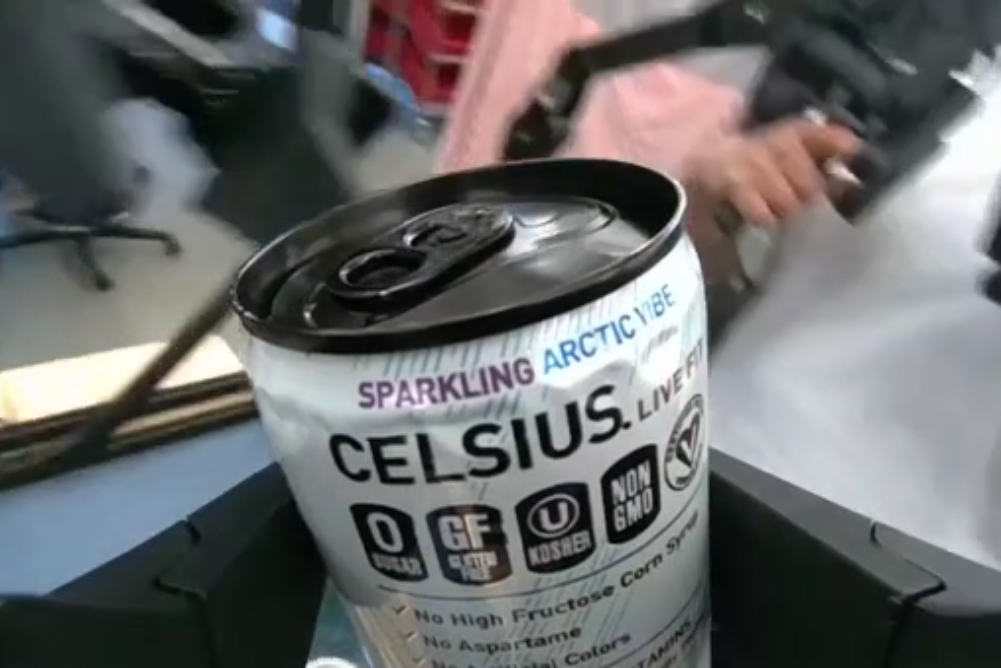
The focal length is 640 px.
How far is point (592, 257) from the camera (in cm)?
7.7
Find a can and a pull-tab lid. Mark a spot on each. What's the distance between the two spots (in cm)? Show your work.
Can: pixel (485, 347), depth: about 6.3 cm
Pull-tab lid: pixel (471, 253), depth: about 8.0 cm
Difference across the image: about 1.2 cm
Depth difference = 8.0 - 6.3 = 1.7 cm
Distance = sqrt(difference across the image^2 + depth difference^2) = sqrt(1.2^2 + 1.7^2) = 2.1 cm
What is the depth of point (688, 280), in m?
0.073
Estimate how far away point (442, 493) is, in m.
0.069
